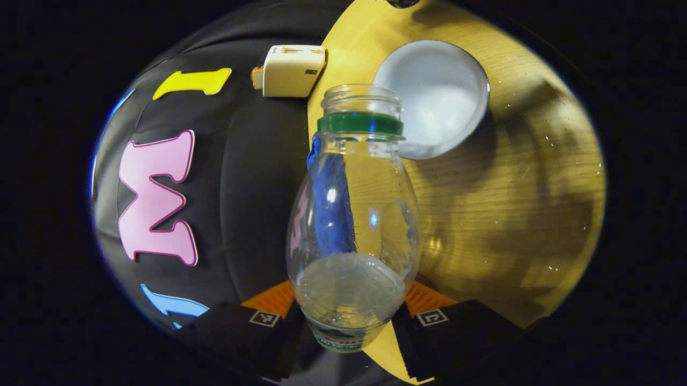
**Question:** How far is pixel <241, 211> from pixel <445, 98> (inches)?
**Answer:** about 17.2 in

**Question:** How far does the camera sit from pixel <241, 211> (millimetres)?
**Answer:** about 354 mm

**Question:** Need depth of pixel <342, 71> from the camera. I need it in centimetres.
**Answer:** about 26.8 cm

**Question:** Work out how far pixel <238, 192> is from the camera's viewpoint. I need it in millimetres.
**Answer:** about 357 mm

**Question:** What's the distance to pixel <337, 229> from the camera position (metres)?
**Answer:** about 0.069 m

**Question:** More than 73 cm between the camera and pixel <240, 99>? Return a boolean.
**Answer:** false

